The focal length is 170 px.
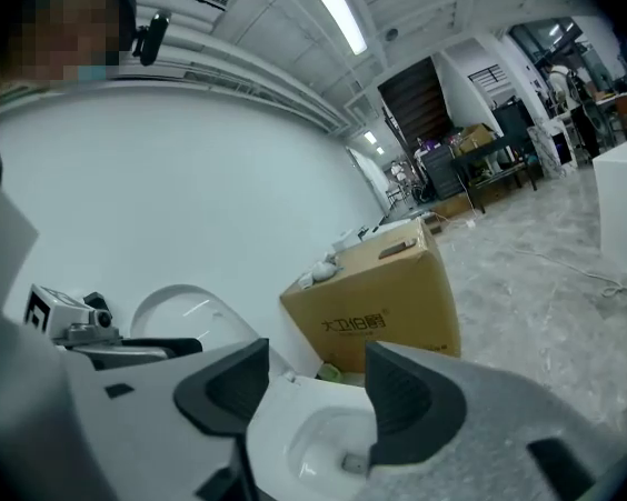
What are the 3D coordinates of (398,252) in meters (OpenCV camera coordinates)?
(0.332, 0.007, 0.614)

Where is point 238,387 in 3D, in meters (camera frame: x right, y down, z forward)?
(-0.034, 0.061, 0.058)

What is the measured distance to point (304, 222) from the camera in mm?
1464

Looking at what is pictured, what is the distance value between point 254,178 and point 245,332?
1109 millimetres

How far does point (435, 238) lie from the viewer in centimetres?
206.2

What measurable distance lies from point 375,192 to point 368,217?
4.952 feet

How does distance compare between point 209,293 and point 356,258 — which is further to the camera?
point 356,258

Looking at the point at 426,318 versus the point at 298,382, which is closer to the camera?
the point at 298,382

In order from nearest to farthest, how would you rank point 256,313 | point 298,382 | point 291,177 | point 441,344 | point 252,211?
1. point 298,382
2. point 441,344
3. point 256,313
4. point 252,211
5. point 291,177

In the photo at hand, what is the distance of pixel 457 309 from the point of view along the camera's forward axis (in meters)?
0.86

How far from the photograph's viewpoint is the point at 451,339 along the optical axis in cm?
52.4

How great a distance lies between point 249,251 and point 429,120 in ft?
15.44

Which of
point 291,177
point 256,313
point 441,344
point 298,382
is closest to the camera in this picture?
point 298,382

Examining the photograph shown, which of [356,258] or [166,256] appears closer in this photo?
[166,256]

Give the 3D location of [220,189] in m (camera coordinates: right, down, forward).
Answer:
(-0.585, -0.391, 0.959)

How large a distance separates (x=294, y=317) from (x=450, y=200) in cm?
296.9

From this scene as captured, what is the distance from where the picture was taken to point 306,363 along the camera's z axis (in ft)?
3.03

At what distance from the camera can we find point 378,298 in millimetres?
621

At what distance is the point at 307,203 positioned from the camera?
1.62 meters

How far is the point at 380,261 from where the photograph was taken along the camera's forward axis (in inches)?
24.80

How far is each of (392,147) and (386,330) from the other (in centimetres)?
592.2

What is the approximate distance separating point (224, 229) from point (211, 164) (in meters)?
0.49

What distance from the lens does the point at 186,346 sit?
13.5cm
